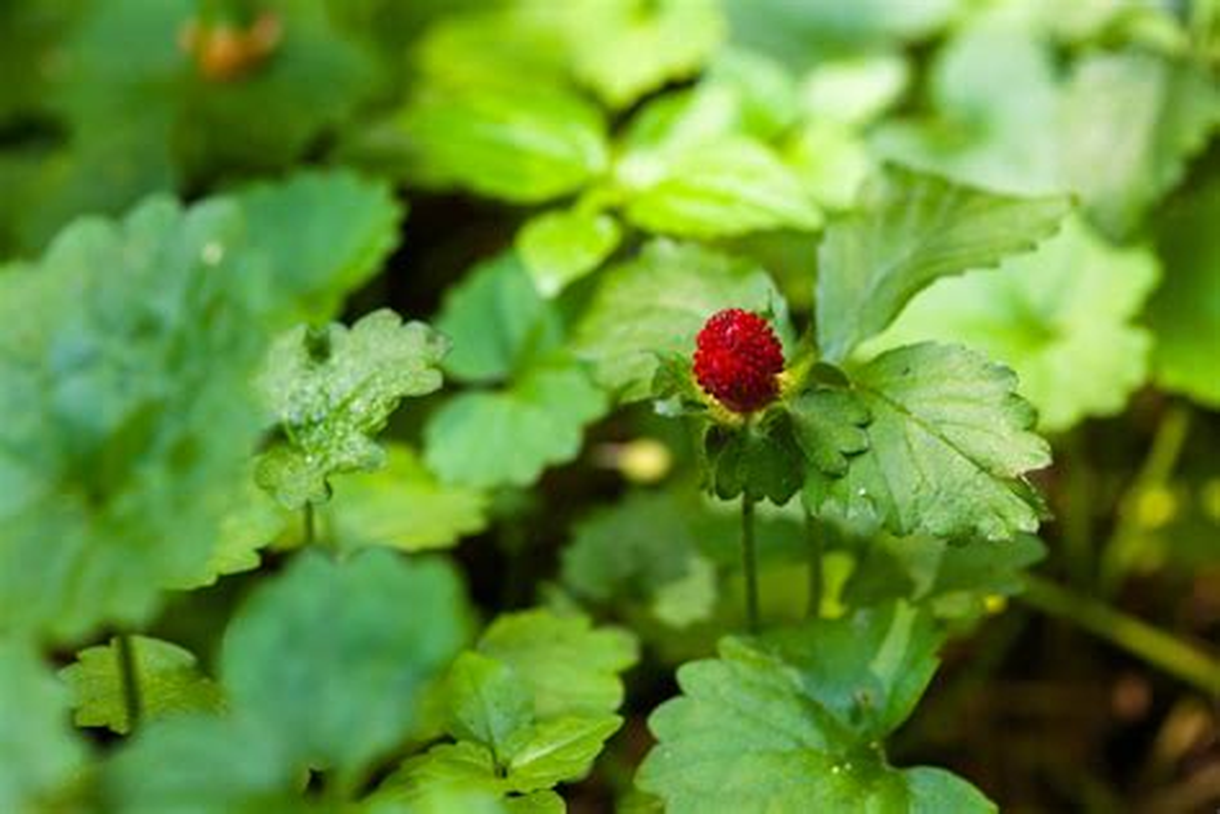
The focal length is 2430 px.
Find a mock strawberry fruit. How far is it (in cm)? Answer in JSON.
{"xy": [739, 359], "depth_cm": 25.6}
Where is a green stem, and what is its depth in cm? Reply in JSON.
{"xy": [1138, 493], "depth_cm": 36.3}
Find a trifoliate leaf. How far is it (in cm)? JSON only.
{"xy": [1048, 323], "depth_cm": 33.7}
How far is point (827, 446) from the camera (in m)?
0.258
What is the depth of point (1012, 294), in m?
0.341
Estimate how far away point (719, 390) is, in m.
0.258
